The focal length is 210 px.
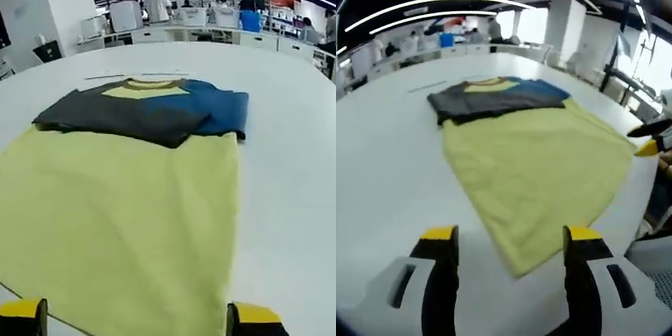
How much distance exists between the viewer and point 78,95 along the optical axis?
1.353 feet

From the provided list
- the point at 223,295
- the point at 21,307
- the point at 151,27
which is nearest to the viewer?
the point at 21,307

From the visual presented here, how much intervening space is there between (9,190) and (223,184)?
0.811 ft

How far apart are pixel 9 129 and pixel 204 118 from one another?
0.392 m

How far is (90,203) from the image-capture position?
7.36 inches

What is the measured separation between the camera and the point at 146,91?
1.257 ft

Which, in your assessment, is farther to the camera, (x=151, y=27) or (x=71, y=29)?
(x=71, y=29)

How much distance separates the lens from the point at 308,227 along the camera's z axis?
15.5cm

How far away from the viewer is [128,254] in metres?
0.146

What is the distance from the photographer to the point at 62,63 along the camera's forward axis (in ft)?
3.002

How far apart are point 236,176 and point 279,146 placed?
88mm

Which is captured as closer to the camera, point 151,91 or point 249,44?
point 151,91

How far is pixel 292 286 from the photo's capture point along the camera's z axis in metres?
0.118

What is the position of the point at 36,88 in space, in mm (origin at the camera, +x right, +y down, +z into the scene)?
(-430, -293, 597)

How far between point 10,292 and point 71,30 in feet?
10.233

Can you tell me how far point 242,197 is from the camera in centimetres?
18.3

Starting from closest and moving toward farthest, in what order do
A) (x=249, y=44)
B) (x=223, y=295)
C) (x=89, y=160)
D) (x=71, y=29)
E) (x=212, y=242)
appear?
1. (x=223, y=295)
2. (x=212, y=242)
3. (x=89, y=160)
4. (x=249, y=44)
5. (x=71, y=29)

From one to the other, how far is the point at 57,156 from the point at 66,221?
4.52 inches

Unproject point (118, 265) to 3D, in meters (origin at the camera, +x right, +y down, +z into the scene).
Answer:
(-0.035, 0.070, 0.140)

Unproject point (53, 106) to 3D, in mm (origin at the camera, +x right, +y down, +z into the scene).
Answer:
(-225, -133, 378)

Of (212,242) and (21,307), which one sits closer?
(21,307)

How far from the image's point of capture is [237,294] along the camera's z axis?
12.0cm

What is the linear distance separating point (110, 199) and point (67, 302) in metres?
0.099
